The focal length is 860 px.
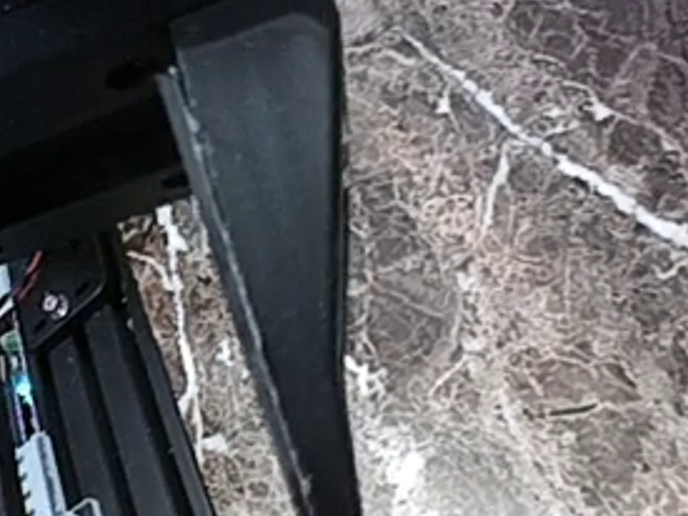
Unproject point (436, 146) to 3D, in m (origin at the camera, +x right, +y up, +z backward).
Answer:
(0.039, 0.046, -0.354)

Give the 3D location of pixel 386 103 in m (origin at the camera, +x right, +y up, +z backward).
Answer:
(0.019, 0.068, -0.377)

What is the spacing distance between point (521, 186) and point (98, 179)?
21.4cm

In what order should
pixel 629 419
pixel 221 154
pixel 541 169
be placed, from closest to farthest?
pixel 221 154 < pixel 629 419 < pixel 541 169

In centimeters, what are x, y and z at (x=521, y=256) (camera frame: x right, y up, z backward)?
(6.6, 0.0, -31.4)

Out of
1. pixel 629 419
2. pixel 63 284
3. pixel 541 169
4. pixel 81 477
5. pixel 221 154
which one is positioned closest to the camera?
pixel 221 154

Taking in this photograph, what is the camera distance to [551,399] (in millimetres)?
287

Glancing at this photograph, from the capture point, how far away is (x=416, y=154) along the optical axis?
358mm

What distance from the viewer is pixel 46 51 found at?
9.4 cm

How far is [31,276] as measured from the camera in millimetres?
453

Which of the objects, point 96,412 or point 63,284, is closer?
point 96,412

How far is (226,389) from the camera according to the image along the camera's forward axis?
1.198 ft

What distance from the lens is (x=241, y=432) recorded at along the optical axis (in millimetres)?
352

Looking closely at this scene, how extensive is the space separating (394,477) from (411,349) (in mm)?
49

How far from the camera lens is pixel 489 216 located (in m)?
0.33

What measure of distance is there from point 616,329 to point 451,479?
3.01 inches

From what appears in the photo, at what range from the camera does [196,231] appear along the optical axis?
413 millimetres

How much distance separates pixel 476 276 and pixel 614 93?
87 mm

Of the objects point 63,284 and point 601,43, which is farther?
point 63,284

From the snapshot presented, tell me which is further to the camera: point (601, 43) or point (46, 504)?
point (46, 504)

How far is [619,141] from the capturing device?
0.31m

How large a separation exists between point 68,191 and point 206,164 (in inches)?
2.10

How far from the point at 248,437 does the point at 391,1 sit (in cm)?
21.1
